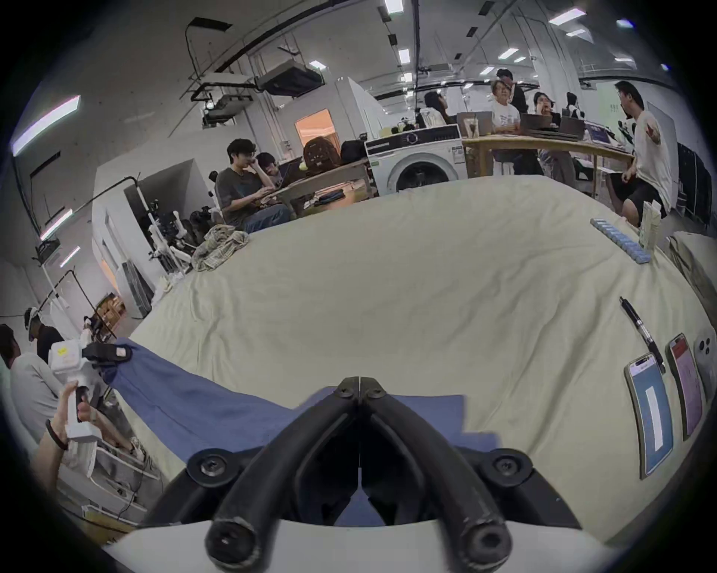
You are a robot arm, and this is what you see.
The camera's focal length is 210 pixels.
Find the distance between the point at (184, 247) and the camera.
96.5 in

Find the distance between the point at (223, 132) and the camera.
156.4 in

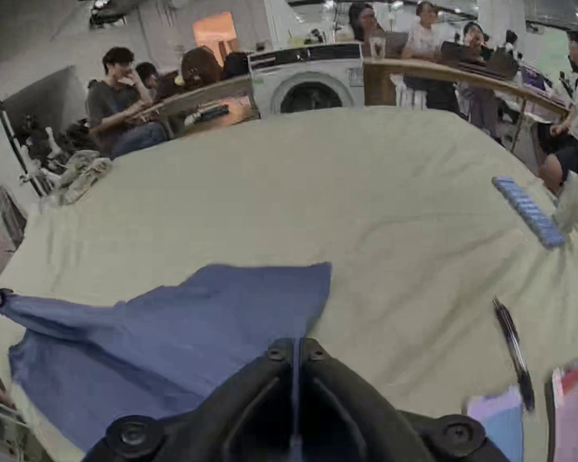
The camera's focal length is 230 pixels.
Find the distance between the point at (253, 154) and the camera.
22.4 in

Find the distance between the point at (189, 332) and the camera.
7.8 in

